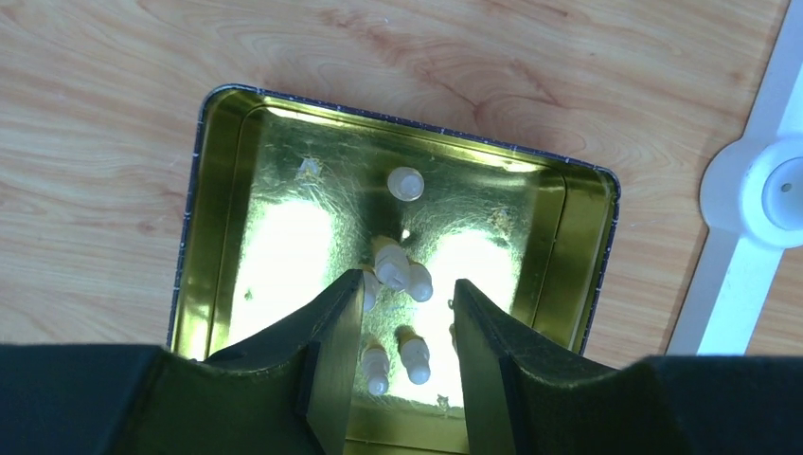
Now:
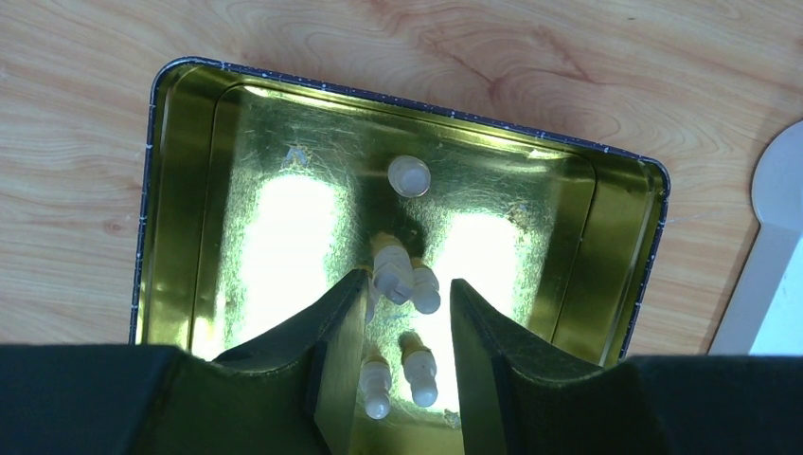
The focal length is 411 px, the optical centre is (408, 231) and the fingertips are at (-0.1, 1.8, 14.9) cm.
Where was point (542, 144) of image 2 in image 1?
[519, 158]
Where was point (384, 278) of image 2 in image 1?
[385, 268]
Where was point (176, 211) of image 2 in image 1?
[207, 214]
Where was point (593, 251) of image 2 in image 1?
[564, 250]
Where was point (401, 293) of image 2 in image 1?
[399, 281]
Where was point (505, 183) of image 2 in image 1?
[488, 191]
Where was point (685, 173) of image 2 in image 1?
[642, 184]
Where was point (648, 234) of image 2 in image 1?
[605, 232]
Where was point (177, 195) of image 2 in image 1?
[209, 200]
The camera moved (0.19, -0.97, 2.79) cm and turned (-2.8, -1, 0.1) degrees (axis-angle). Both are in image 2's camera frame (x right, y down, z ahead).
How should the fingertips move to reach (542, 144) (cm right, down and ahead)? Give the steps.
Match in image 1: (519, 158)
Lens distortion: small
Without the rotation = (519, 158) rotated by (2.8, 1, -0.1) degrees = (528, 136)
Disparity in x = 528 − 542 = -14 px
Pixels from centre = 528 − 408 = 120 px
Depth = (focal length × move right − pixels from centre × move ahead) ÷ disparity = (411 × 0.19 − 120 × 2.79) ÷ (-14) = (78.09 − 334.8) ÷ (-14) = -256.71 ÷ (-14) = 18.3 cm
Right of the camera = (x − centre x) × depth ÷ focal length = (542 − 408) × 18.3 ÷ 411 = 6.0 cm
Down from the camera = (y − centre y) × depth ÷ focal length = (144 − 231) × 18.3 ÷ 411 = -3.9 cm
Offset = (right, down, depth) − fingertips = (6.0, -3.9, 18.3) − (-0.1, 1.8, 14.9) = (6.1, -5.7, 3.4) cm
If I closed now, would that point be between the fingertips? no
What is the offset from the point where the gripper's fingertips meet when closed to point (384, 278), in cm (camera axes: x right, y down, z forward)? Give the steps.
Match in image 1: (385, 268)
Lens distortion: small
Without the rotation = (385, 268) rotated by (2.8, 1, -0.1) degrees = (392, 248)
Disparity in y = 248 − 278 = -30 px
Pixels from centre = 248 − 231 = 17 px
Depth = (focal length × move down − pixels from centre × move ahead) ÷ disparity = (411 × (-0.97) − 17 × 2.79) ÷ (-30) = (-398.67 − 47.43) ÷ (-30) = -446.1 ÷ (-30) = 14.9 cm
Right of the camera = (x − centre x) × depth ÷ focal length = (384 − 408) × 14.9 ÷ 411 = -0.9 cm
Down from the camera = (y − centre y) × depth ÷ focal length = (278 − 231) × 14.9 ÷ 411 = 1.7 cm
Offset = (right, down, depth) − fingertips = (-0.9, 1.7, 14.9) − (-0.1, 1.8, 14.9) = (-0.8, -0.1, 0.0) cm
If I closed now, would that point be between the fingertips? yes
